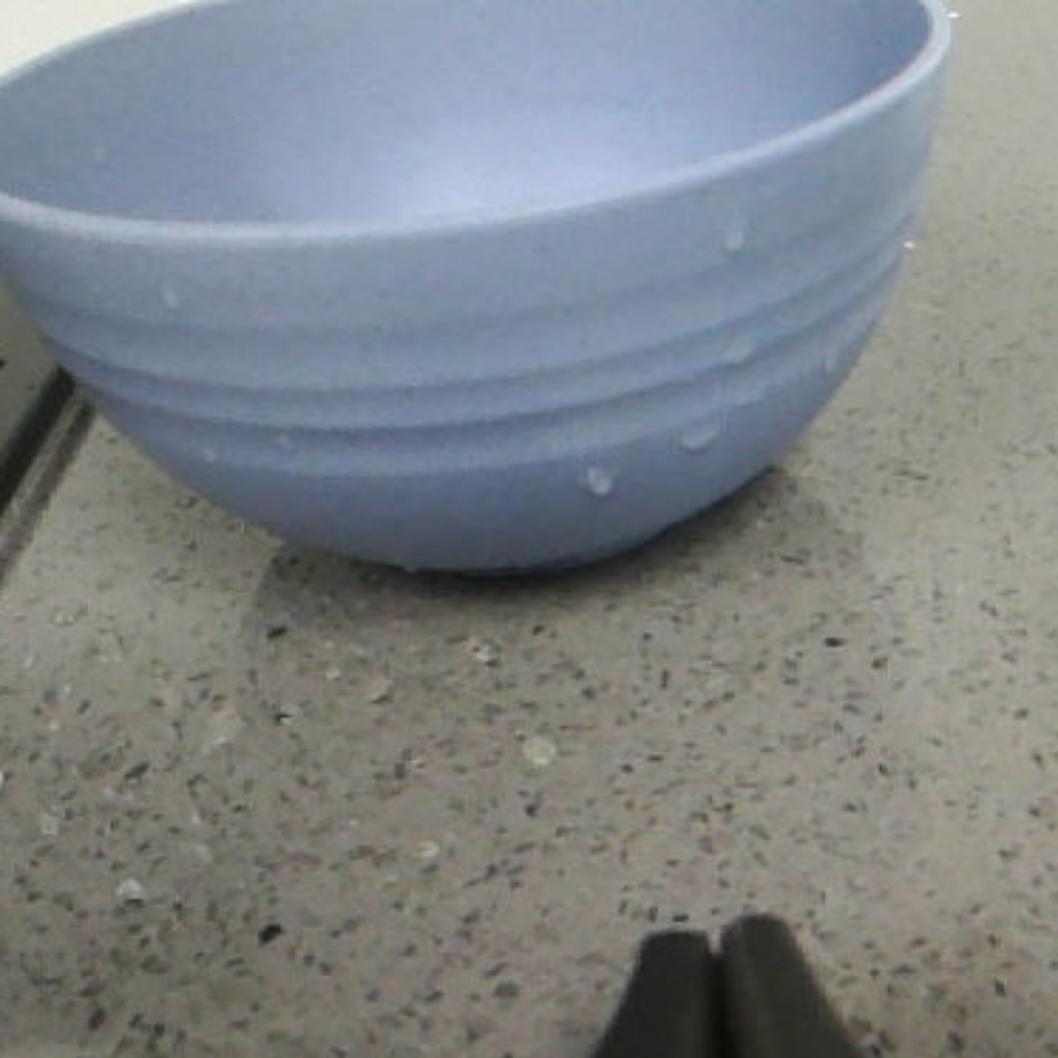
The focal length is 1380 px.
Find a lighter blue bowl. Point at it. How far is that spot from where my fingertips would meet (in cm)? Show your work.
Where the fingertips would meet: pixel (731, 1028), depth ≈ 11.7 cm
Lighter blue bowl: pixel (469, 285), depth ≈ 15.9 cm
Ahead = object depth − fingertip depth = 15.9 − 11.7 = 4.2 cm
Right of the fingertips ≈ -3.0 cm
Down from the fingertips ≈ -7.4 cm
Total distance = √(ahead² + right² + down²) = √(4.2² + (-3.0)² + (-7.4)²) = 9.0 cm
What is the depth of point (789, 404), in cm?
20.0
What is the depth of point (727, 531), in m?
0.238
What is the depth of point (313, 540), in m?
0.205
